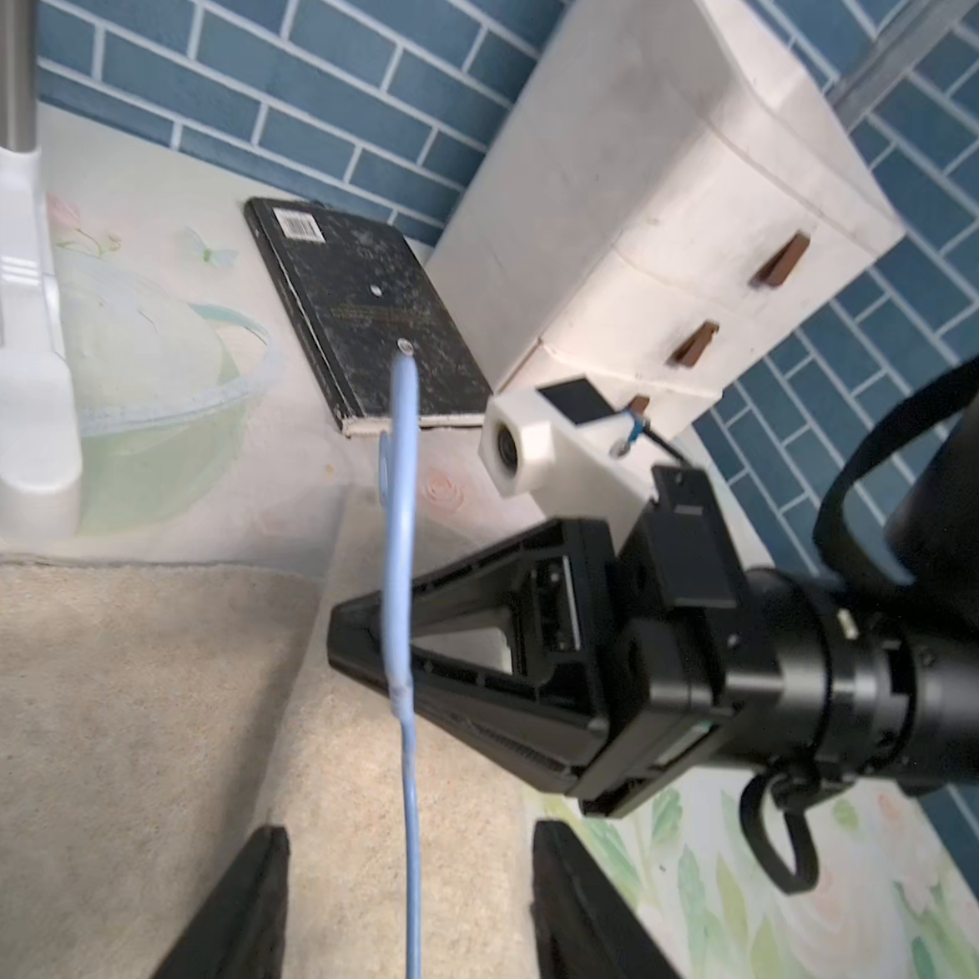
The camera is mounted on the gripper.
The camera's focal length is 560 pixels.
**Question:** how much do i slide the jaws over and up or down so they're lined up on the black book near (x=358, y=295)
Tell me briefly.
**Answer:** Move 4.0 cm to the left and 3.2 cm up.

**Question:** Forward gap along the tool axis between gripper tips and the black book near (x=358, y=295)? Tell me briefly.
**Answer:** About 40.3 cm, forward only.

